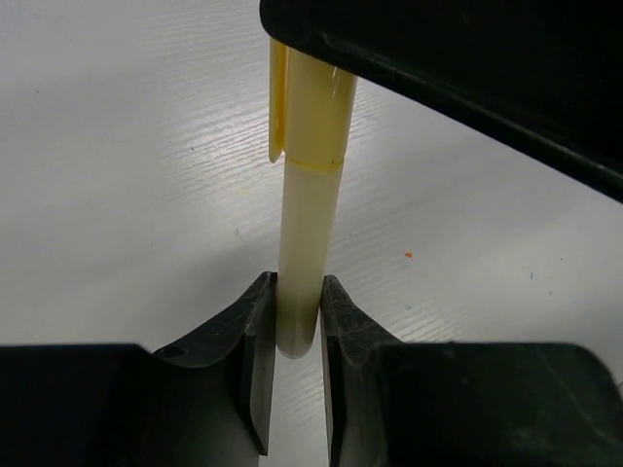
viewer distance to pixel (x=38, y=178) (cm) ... 16.9
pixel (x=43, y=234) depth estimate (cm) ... 16.7
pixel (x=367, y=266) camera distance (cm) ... 20.9
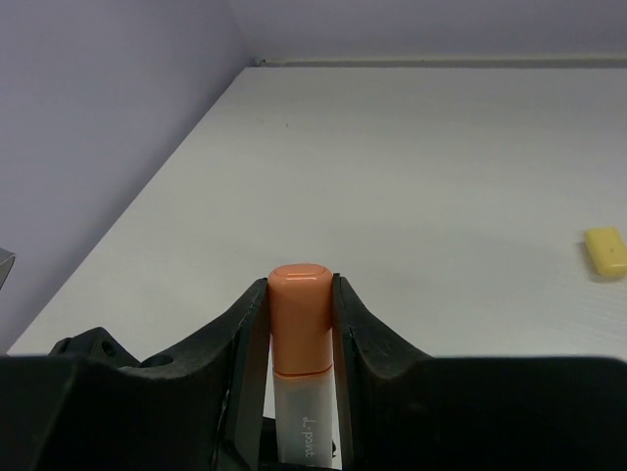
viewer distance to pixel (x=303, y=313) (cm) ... 13.7
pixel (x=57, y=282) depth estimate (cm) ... 54.6
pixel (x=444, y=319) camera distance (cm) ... 32.3
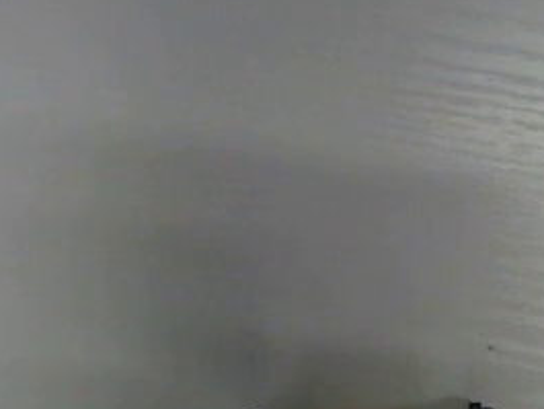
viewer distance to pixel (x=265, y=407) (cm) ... 14.8
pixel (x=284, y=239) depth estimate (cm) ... 14.7
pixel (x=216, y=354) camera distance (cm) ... 15.0
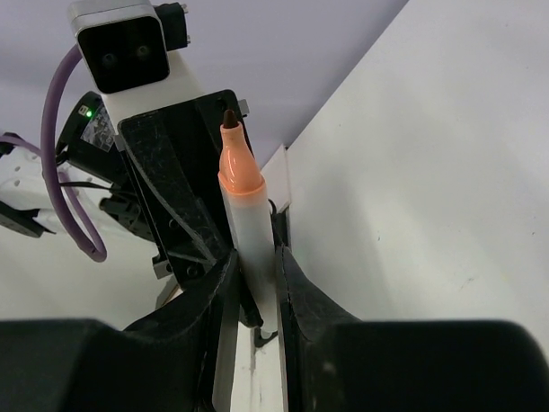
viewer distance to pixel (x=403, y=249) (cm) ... 31.1
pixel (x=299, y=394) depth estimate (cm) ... 3.0
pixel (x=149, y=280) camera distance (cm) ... 92.4
